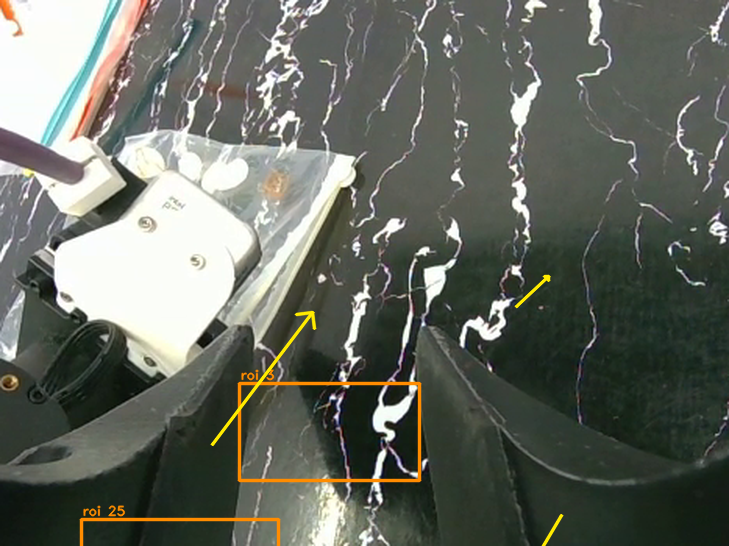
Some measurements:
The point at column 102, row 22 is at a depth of 65.8 centimeters.
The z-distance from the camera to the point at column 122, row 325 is 20.4 centimeters.
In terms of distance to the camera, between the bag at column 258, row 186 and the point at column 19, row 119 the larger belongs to the point at column 19, row 119.
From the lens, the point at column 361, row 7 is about 45.8 centimeters away.
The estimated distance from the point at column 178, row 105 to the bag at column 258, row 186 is 19.3 centimeters.
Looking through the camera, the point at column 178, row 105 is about 56.5 centimeters away.
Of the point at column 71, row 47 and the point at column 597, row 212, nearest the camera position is the point at column 597, row 212.
